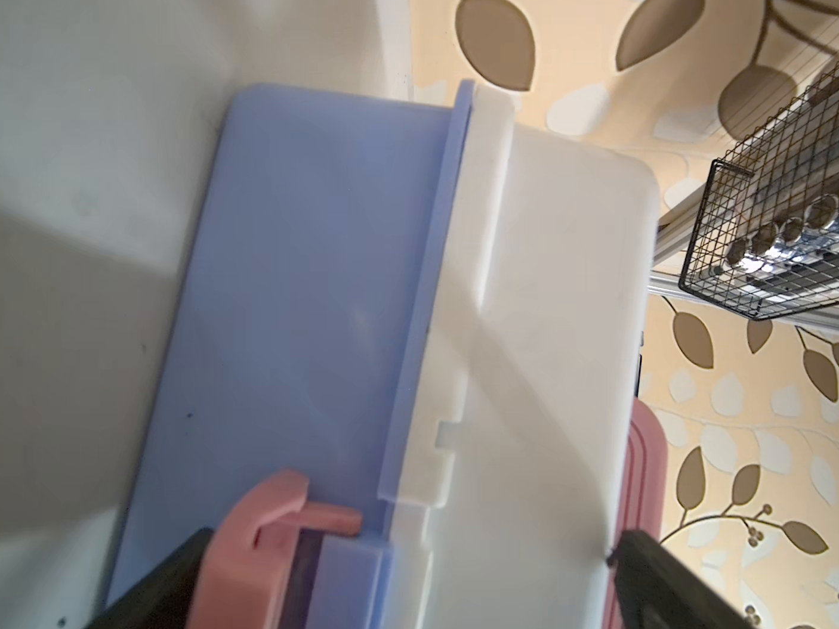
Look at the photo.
Query: Depth estimate for the pink latch near 248,562, please. Roughly is fine.
Result: Maybe 7 centimeters.
Query: Relative to the gripper, is the pink latch near 248,562 on the left?
Result: Yes
